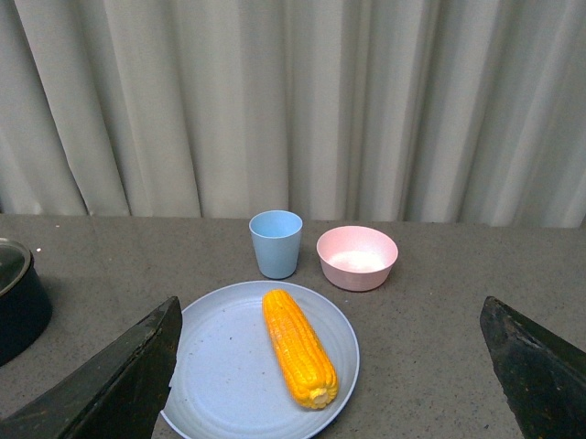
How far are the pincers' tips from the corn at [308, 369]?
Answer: 0.284 m.
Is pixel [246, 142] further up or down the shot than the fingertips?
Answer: Up.
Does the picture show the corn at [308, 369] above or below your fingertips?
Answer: Below.
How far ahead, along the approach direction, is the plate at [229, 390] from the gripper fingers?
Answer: 0.168 m.
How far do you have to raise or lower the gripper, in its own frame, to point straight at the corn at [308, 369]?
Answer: 0.234 m down.
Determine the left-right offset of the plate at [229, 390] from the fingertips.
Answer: 0.076 m left.
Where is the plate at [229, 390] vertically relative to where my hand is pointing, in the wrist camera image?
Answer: 0.277 m down.
